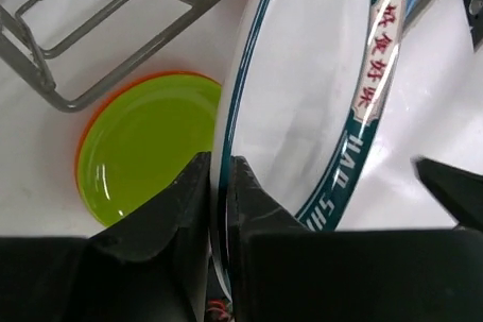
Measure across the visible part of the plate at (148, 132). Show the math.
True size ≈ 13.5 cm
Edge pixels: (78, 190), (213, 81)
Size in the image = √((213 − 78)² + (190 − 81)²) = 174 px
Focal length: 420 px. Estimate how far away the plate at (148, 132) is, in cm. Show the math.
Depth = focal length × true size ÷ size in the image = 420 × 13.5 ÷ 174 = 32.6 cm
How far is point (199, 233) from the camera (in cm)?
9.7
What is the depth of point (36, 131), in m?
0.303
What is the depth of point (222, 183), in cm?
11.8
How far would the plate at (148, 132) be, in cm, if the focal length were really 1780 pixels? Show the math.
Depth = focal length × true size ÷ size in the image = 1780 × 13.5 ÷ 174 = 138.1 cm
